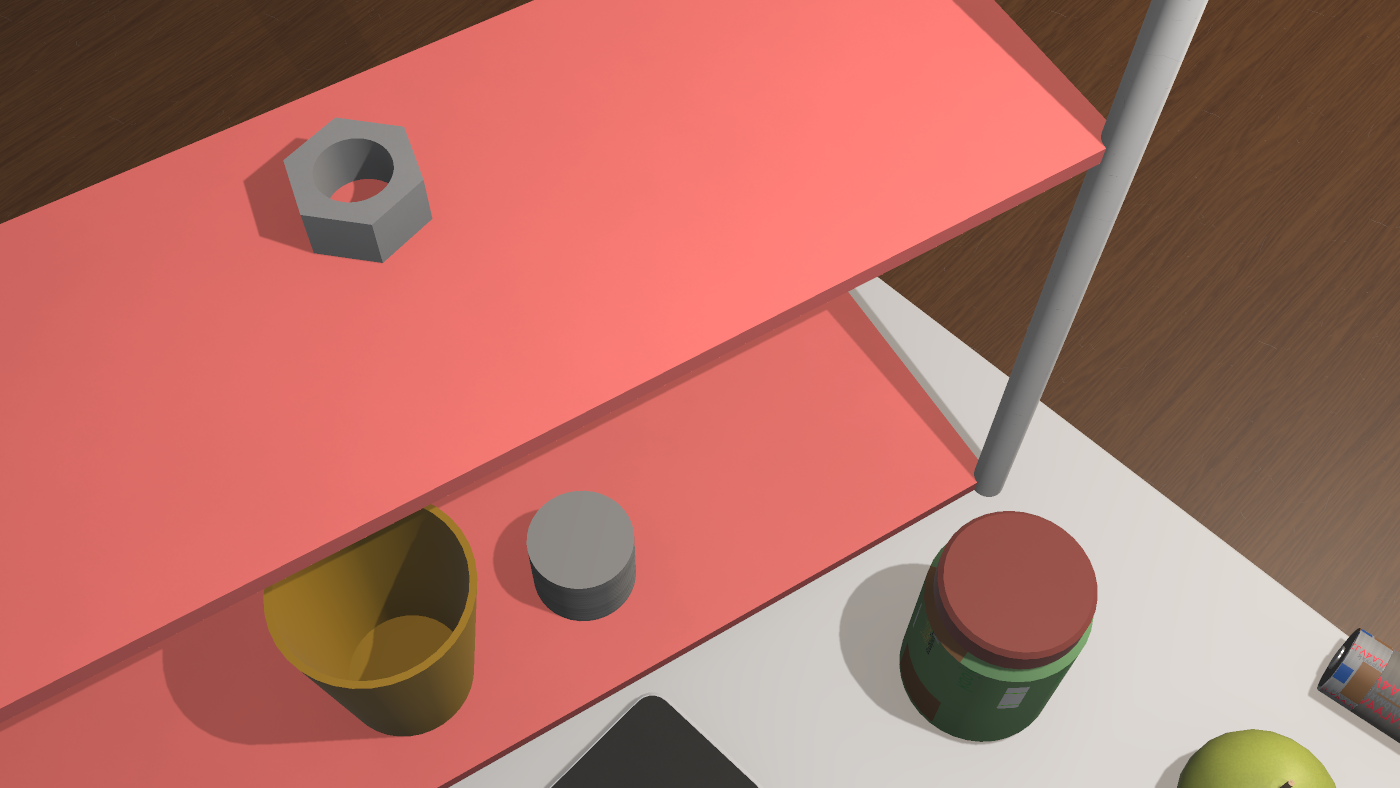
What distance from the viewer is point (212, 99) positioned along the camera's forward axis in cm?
161.8

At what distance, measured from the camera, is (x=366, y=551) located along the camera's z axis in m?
0.630

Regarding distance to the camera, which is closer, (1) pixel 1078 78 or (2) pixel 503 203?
(2) pixel 503 203

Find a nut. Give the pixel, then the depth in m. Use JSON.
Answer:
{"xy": [346, 164], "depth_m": 0.485}

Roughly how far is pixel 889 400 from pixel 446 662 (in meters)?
0.265

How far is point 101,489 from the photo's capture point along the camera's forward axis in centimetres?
43.7

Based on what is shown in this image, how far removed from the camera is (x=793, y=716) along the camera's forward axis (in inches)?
26.32

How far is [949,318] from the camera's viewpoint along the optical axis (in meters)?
1.495

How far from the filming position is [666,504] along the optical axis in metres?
0.710

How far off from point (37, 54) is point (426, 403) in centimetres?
140.1

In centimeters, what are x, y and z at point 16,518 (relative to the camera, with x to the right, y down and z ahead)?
(-19.3, 3.5, 43.2)

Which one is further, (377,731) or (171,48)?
(171,48)

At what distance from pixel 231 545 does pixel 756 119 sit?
0.711 ft

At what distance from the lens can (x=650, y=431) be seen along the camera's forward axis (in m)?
0.729

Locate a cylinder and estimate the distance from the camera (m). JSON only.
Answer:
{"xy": [582, 555], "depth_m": 0.656}

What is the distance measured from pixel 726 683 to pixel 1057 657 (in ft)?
0.515

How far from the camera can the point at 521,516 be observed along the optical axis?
0.706 meters

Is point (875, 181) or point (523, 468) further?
point (523, 468)

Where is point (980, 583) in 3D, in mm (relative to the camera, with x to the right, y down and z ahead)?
(108, 73, 590)
